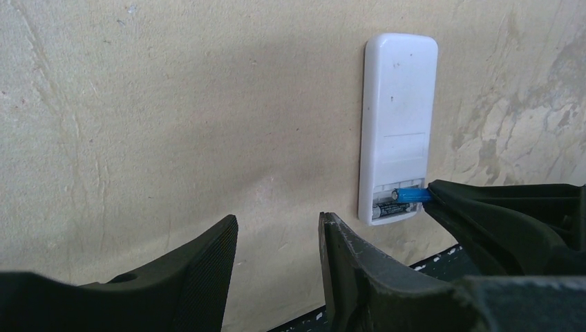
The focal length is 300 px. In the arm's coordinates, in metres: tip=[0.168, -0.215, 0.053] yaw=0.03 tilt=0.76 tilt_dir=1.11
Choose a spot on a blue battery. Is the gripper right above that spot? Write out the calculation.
Blue battery: pixel (405, 195)
Spot straight below the gripper: (255, 194)
Gap right in the picture ≈ 0.097 m
Gap up in the picture ≈ -0.003 m
Picture right, in the arm's axes = (cos(yaw), sin(yaw)) = (cos(0.03), sin(0.03)) = (1.000, 0.030)
Picture up, in the arm's axes = (-sin(yaw), cos(yaw)) = (-0.030, 1.000)
Move = gap right × picture right + gap up × picture up = 0.097 × (1.000, 0.030) + (-0.003) × (-0.030, 1.000) = (0.097, 0.000) m
Goal = tip + move = (0.168, -0.215) + (0.097, 0.000) = (0.265, -0.215) m
Distance to move = √(0.097² + 0.000²) = 0.097 m
Lined up (within 0.02 m)? 0.097 ≥ 0.02, so no
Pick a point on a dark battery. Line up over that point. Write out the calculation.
Dark battery: pixel (385, 209)
Spot straight below the gripper: (255, 194)
Gap right in the picture ≈ 0.095 m
Gap up in the picture ≈ -0.018 m
Picture right, in the arm's axes = (cos(yaw), sin(yaw)) = (cos(0.03), sin(0.03)) = (1.000, 0.030)
Picture up, in the arm's axes = (-sin(yaw), cos(yaw)) = (-0.030, 1.000)
Move = gap right × picture right + gap up × picture up = 0.095 × (1.000, 0.030) + (-0.018) × (-0.030, 1.000) = (0.096, -0.015) m
Goal = tip + move = (0.168, -0.215) + (0.096, -0.015) = (0.264, -0.230) m
Distance to move = √(0.096² + (-0.015)²) = 0.097 m
Already lined up (within 0.02 m)? 0.097 ≥ 0.02, so no
